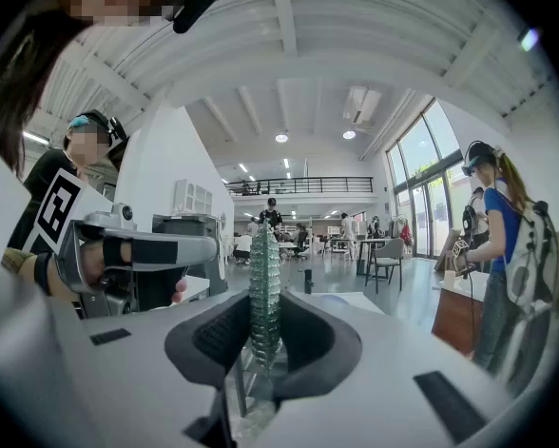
Looking at this photo, what's the depth of the spot at column 386, row 299? Answer in metres. Answer in a sentence.
Answer:
From the viewpoint of this photo, the spot at column 386, row 299 is 1.54m away.
Let me know the depth of the spot at column 230, row 136. Answer in metres. Answer in a sentence.
Answer:
By my estimate, the spot at column 230, row 136 is 5.78m from the camera.
Depth of the spot at column 245, row 93 from the viewer? Answer in metres. Answer in a sentence.
Answer:
The spot at column 245, row 93 has a depth from the camera of 3.90m.
quick q: the spot at column 240, row 160 farther from cam than the spot at column 312, row 118?
Answer:
yes
